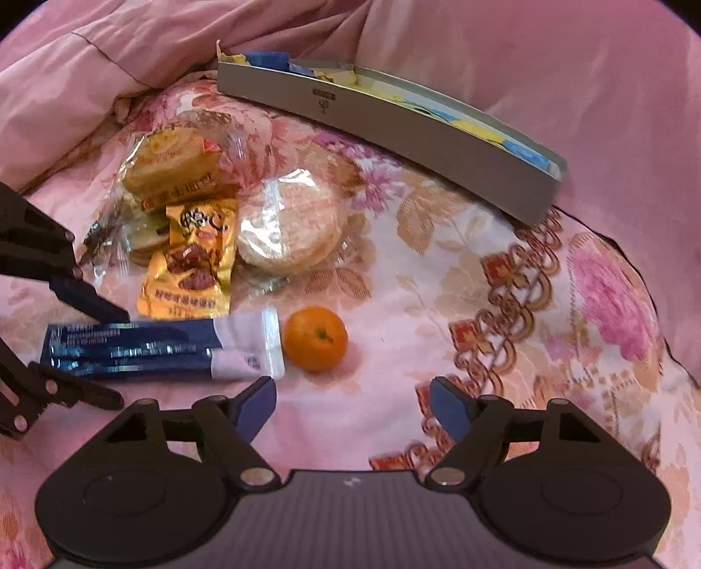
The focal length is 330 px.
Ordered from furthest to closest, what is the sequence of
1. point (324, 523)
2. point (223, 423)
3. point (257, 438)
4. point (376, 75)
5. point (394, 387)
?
point (376, 75) > point (394, 387) > point (257, 438) > point (223, 423) > point (324, 523)

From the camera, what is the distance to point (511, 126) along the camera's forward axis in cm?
35.2

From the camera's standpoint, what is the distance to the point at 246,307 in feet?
0.63

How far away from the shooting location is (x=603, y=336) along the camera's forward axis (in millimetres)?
164

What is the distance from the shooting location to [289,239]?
19.0 centimetres

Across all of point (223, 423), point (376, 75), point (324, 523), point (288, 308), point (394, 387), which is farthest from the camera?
point (376, 75)

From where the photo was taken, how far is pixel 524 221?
0.18 m

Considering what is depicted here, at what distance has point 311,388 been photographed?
0.17 m

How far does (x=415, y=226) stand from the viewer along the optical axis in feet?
0.67

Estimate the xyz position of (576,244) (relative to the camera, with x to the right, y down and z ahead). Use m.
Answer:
(0.165, -0.046, 0.198)

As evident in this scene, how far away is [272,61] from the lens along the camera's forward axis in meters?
0.30

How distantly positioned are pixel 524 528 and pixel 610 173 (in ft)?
1.50

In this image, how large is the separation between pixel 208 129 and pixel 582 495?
279 millimetres

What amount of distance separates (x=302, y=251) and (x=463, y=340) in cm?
11.3

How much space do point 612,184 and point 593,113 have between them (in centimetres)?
9.9

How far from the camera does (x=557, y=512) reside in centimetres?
4.1

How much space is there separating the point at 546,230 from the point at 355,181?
140 millimetres

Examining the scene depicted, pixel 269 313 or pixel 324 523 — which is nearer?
pixel 324 523

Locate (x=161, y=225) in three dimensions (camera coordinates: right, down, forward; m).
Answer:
(-0.140, -0.058, 0.199)

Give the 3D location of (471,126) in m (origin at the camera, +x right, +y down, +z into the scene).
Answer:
(0.153, -0.237, 0.362)

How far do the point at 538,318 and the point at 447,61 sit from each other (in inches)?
14.76

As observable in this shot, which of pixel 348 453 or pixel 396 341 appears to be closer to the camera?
pixel 348 453

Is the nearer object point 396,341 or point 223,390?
point 223,390
